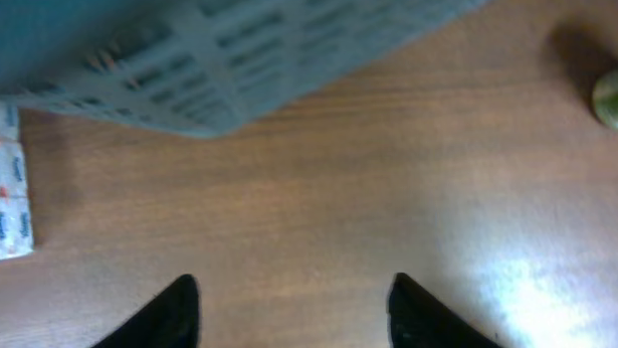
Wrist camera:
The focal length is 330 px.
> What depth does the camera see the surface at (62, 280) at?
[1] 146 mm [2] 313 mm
2
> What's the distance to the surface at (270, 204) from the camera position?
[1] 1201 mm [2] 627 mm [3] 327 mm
3
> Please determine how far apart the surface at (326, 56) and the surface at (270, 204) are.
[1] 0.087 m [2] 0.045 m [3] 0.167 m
3
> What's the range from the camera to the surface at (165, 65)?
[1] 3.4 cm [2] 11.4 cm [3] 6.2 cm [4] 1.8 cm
2
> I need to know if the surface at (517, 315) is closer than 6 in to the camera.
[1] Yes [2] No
2
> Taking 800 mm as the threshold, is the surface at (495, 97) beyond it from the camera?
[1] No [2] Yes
1
